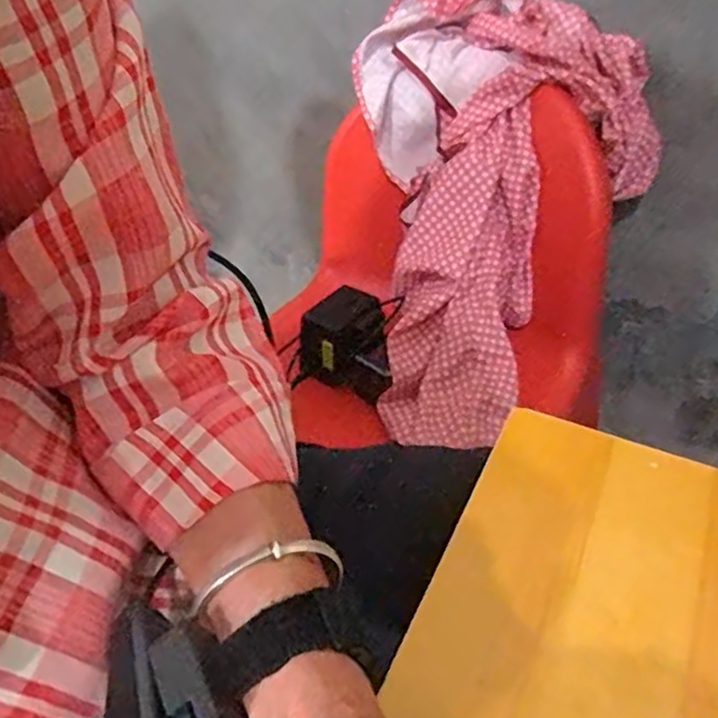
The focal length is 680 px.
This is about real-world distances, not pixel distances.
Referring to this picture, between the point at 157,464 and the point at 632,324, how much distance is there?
26.64 inches

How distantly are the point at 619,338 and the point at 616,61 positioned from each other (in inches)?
13.66

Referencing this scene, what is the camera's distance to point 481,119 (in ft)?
2.015

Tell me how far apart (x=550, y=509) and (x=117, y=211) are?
22.7 centimetres

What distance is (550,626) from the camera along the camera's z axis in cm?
27.7

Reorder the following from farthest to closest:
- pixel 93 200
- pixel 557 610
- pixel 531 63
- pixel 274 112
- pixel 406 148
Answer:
pixel 274 112
pixel 406 148
pixel 531 63
pixel 557 610
pixel 93 200

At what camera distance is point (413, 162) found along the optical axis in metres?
0.681

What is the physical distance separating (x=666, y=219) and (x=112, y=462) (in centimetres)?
63.6

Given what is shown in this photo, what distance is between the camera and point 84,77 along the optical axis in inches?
8.46

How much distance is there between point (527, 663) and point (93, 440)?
0.625ft

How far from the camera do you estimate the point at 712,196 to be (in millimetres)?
657

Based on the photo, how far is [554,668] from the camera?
0.869ft

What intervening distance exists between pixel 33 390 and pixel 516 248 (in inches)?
18.72

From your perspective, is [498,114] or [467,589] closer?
[467,589]

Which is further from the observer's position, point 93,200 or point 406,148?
point 406,148

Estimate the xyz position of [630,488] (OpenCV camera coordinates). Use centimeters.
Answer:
(13.0, 6.1, 32.3)

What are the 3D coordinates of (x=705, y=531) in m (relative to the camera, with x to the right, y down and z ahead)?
(0.155, 0.077, 0.302)

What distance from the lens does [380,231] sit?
0.742 m

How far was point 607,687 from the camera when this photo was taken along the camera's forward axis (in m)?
0.259

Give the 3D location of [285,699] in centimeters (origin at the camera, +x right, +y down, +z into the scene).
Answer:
(-2.1, 10.1, 21.2)

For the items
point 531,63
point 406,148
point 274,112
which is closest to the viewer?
point 531,63

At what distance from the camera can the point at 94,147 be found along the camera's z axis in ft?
0.735

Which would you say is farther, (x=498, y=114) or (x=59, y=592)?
(x=498, y=114)
